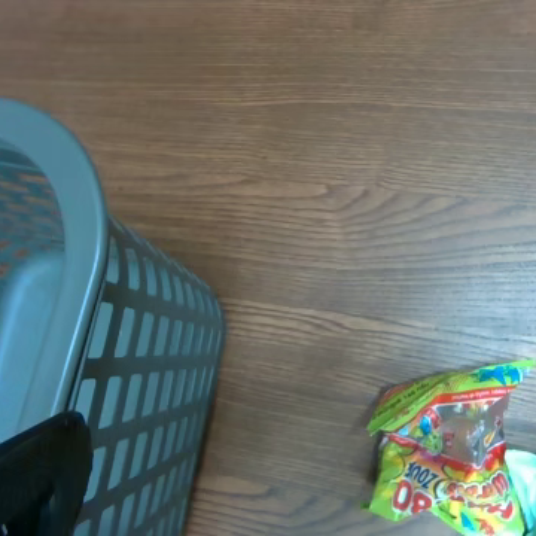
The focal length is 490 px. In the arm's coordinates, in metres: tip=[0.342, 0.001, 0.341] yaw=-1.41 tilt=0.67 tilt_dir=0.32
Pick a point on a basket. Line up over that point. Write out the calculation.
Basket: at (84, 194)
Where the gripper would land: (384, 384)
Offset right in the picture ~ -0.111 m
Offset up in the picture ~ 0.081 m
Picture right, in the arm's axes = (cos(yaw), sin(yaw)) = (cos(-1.41), sin(-1.41)) = (0.160, -0.987)
Picture up, in the arm's axes = (-sin(yaw), cos(yaw)) = (0.987, 0.160)
Move = offset right * picture right + offset up * picture up = -0.111 * (0.160, -0.987) + 0.081 * (0.987, 0.160) = (0.062, 0.123) m
New position = tip + move = (0.342, 0.001) + (0.062, 0.123) = (0.404, 0.124) m
Length of the move = sqrt(0.062**2 + 0.123**2) = 0.138 m
Lined up before the move (within 0.02 m)? 0.138 >= 0.02, so no
